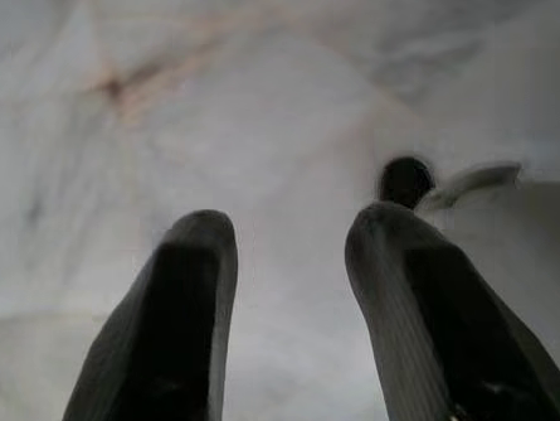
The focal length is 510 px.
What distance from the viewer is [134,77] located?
698mm

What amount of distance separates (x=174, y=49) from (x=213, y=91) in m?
0.084

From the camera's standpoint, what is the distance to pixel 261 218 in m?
0.664

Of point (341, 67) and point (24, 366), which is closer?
point (341, 67)

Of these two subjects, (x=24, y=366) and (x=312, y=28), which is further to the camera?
(x=24, y=366)

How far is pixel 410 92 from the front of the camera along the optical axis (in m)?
0.622

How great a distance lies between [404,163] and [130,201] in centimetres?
36.9

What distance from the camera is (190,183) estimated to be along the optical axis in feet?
2.228

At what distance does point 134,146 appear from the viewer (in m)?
0.698

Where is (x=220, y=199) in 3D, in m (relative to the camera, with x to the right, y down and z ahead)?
(-0.078, -0.014, 0.671)

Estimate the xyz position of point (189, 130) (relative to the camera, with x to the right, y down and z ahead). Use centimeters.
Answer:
(-12.1, -10.6, 67.5)

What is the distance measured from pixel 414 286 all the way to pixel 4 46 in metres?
0.883

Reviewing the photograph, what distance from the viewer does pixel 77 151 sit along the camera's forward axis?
28.67 inches

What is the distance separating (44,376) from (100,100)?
1.399 feet

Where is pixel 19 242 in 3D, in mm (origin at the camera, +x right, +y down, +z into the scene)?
(-399, 50, 770)

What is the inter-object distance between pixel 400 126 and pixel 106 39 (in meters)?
0.433

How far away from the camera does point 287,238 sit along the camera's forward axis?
660 mm

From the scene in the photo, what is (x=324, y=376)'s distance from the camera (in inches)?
26.28

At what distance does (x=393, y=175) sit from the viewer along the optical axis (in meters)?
0.626

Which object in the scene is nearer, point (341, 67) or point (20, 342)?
point (341, 67)

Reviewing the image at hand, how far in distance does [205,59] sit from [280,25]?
0.107 meters
